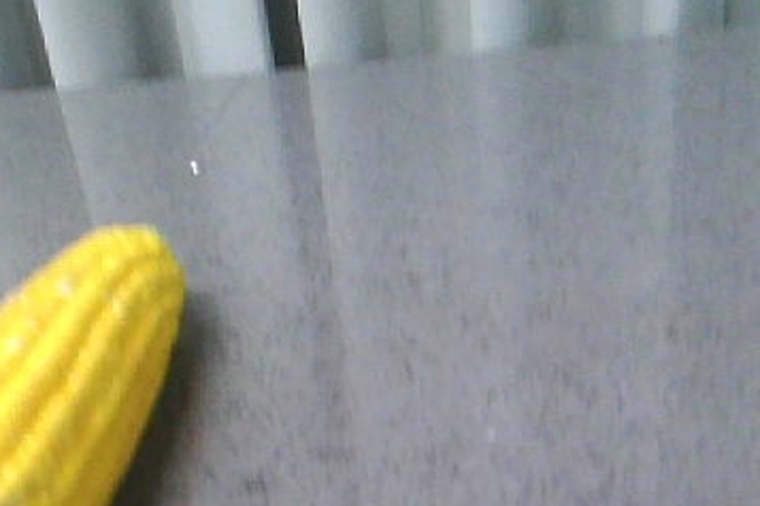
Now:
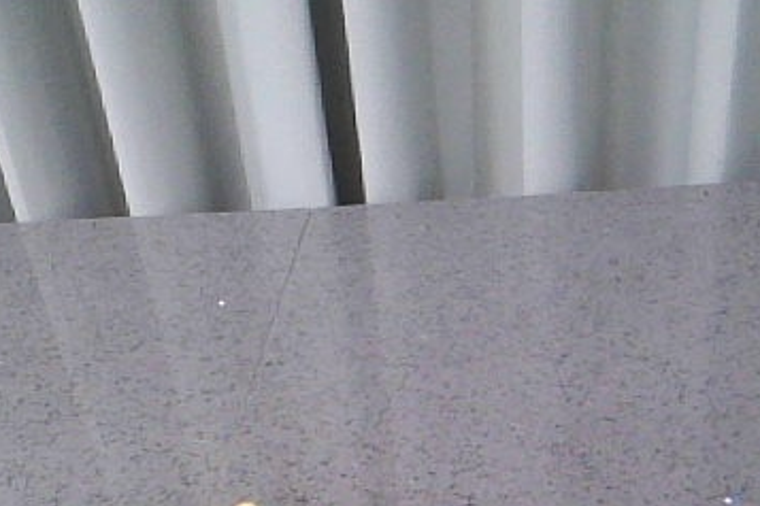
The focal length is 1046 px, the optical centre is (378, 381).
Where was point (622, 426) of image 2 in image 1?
[572, 193]
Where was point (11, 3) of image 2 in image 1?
out of view
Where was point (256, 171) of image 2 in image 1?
[191, 43]
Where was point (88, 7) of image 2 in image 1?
out of view
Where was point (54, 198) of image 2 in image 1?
out of view
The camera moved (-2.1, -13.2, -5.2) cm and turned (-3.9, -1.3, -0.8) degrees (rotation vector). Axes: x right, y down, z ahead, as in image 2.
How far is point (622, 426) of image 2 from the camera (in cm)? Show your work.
Same point in image 1: (572, 193)
Lens distortion: small
Corrected for the turn = (572, 193) rotated by (3.9, 1.3, 0.8) degrees = (603, 120)
Parallax in y = 120 − 426 = -306 px
Pixels from centre = 120 − 381 = -261 px
Depth = (focal length × move down − pixels from centre × move ahead) ÷ parallax = (1046 × (-13.2) − (-261) × (-5.2)) ÷ (-306) = (-13807.2 − 1357.2) ÷ (-306) = -15164.4 ÷ (-306) = 49.6 cm
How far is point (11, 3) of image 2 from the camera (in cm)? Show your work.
Same point in image 1: out of view, so can't triangulate
Estimated depth ≈ 70.9 cm
